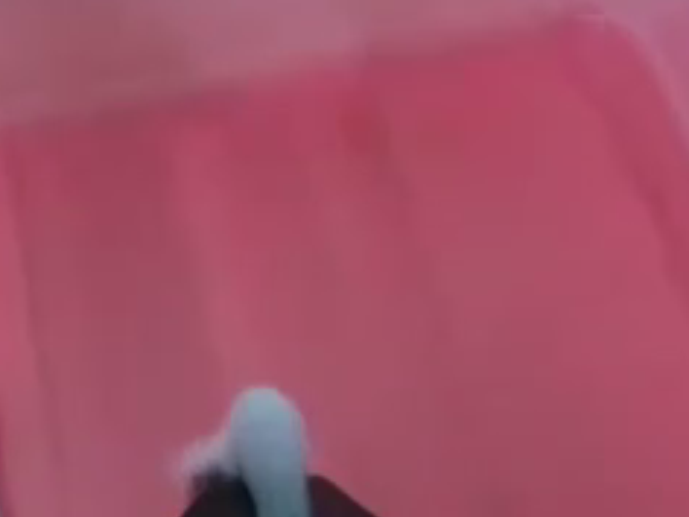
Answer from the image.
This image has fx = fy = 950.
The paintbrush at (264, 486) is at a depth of 9.9 cm.
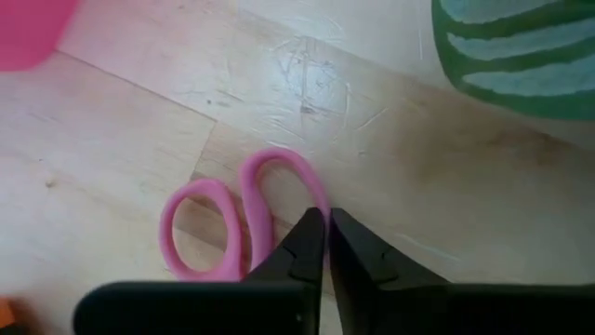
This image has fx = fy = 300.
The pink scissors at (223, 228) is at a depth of 11.1 cm.
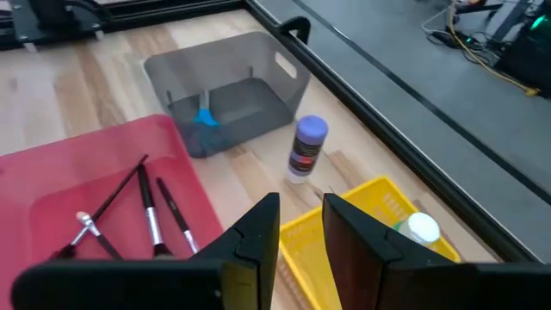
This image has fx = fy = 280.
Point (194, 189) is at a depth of 34.8 cm.
